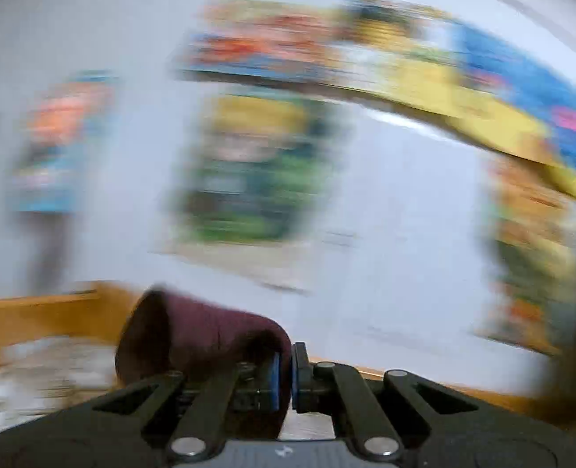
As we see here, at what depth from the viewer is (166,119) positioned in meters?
0.595

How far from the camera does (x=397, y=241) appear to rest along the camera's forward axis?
1.812ft

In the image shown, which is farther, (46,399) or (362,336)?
(362,336)

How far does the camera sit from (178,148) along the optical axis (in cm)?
58.3

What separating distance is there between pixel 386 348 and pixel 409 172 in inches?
12.47

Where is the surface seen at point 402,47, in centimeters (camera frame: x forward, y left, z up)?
(59.7, -24.4, 40.9)

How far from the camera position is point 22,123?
61.0 cm

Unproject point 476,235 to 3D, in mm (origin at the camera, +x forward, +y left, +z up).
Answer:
(549, -354, 6)

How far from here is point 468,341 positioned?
519 mm

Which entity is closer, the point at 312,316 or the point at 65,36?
the point at 312,316

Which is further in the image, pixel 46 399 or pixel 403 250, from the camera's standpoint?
pixel 403 250

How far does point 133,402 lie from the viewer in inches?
2.90

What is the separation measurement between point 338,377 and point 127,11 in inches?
38.05

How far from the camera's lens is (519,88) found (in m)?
0.585

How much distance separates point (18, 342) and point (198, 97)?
52.9 centimetres

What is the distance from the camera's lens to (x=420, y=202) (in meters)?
0.562

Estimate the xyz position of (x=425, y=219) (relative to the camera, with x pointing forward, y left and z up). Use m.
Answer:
(0.557, -0.247, 0.030)

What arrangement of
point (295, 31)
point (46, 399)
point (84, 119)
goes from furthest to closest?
point (295, 31) > point (84, 119) > point (46, 399)

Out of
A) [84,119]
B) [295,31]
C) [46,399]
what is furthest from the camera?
[295,31]

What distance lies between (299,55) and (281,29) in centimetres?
9.1

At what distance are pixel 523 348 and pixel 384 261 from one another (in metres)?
0.362

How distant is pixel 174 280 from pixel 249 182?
21.5cm

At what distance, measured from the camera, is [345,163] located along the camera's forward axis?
0.574 metres
